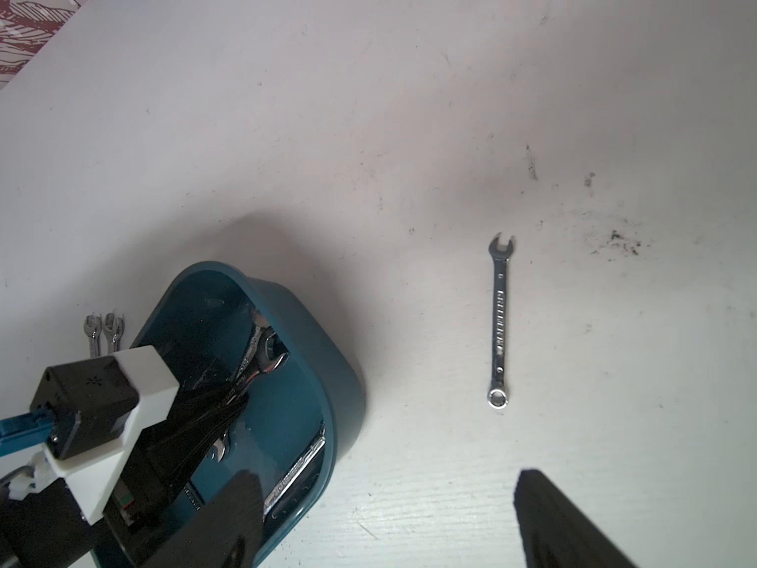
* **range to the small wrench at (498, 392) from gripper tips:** 13 cm
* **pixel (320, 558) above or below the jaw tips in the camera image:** below
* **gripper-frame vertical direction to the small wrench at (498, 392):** down
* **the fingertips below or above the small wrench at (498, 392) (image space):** below
